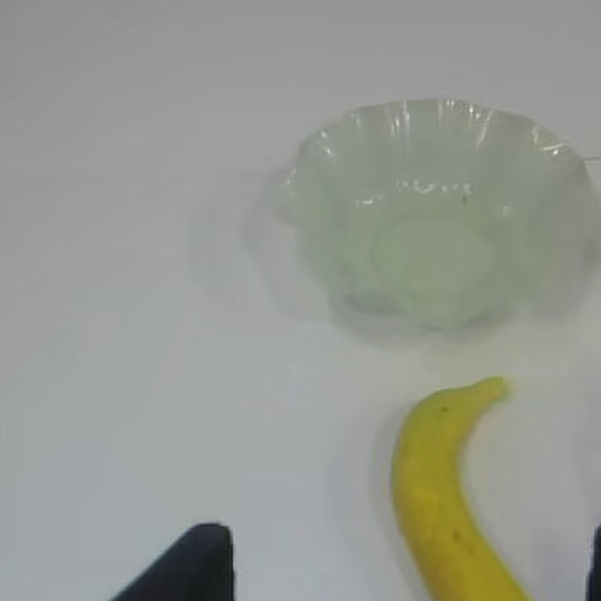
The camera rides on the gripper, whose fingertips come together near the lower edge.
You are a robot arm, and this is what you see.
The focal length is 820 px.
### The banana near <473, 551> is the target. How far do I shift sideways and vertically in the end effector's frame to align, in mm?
right: 34 millimetres / down: 156 millimetres

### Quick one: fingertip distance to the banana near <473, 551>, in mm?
289 millimetres

